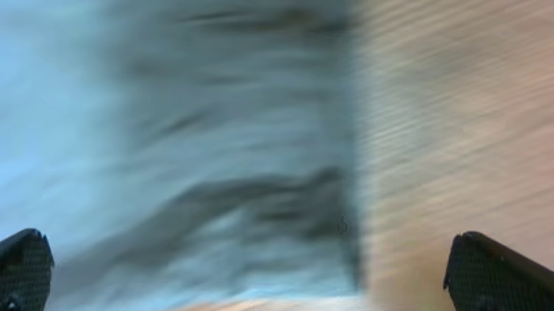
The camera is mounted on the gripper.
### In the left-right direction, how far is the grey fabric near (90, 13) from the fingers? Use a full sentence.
The off-center distance of the grey fabric near (90, 13) from the gripper centerline is 6.4 cm left.

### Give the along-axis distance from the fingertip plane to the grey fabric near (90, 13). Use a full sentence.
The approach-axis offset between the TCP and the grey fabric near (90, 13) is 9.6 cm.

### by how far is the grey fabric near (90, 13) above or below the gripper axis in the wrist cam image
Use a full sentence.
The up/down offset of the grey fabric near (90, 13) from the tool axis, in the gripper's frame, is 3.1 cm up.

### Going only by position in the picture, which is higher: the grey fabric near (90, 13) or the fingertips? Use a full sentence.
In the picture, the grey fabric near (90, 13) appears higher than the fingertips.

